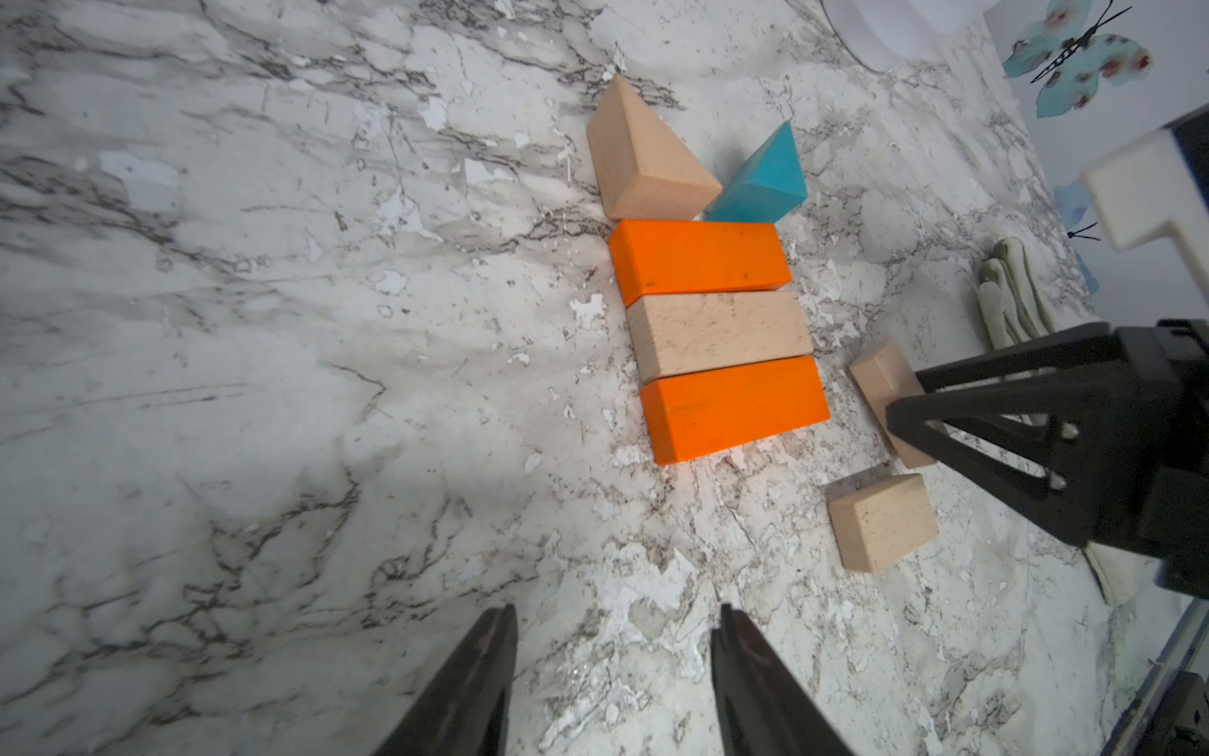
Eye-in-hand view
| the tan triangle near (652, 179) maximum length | 5 cm |
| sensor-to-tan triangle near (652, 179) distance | 16 cm |
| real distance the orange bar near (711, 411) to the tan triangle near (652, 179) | 8 cm |
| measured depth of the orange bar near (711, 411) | 16 cm |
